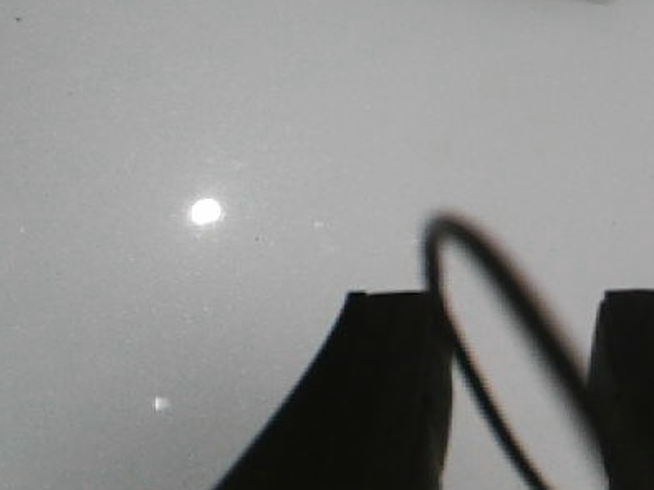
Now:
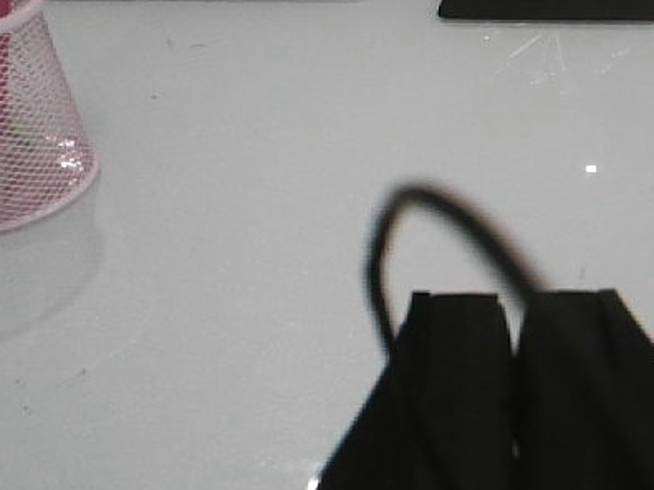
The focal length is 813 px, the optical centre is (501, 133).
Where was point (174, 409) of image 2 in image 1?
out of view
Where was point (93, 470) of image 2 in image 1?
out of view
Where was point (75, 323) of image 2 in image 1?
out of view
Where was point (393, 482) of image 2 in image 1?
on the gripper
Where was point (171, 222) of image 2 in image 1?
[33, 226]
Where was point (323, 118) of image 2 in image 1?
[216, 86]
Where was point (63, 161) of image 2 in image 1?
out of view
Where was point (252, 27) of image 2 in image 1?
out of view
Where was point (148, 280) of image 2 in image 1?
[5, 311]
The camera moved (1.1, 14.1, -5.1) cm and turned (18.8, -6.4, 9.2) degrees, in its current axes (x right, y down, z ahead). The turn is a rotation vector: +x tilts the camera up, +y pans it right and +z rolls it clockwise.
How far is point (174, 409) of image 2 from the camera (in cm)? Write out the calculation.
Same point in image 1: out of view, so can't triangulate
Estimated depth ≈ 29.9 cm
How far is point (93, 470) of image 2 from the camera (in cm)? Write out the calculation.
Same point in image 1: out of view, so can't triangulate
Estimated depth ≈ 27.8 cm
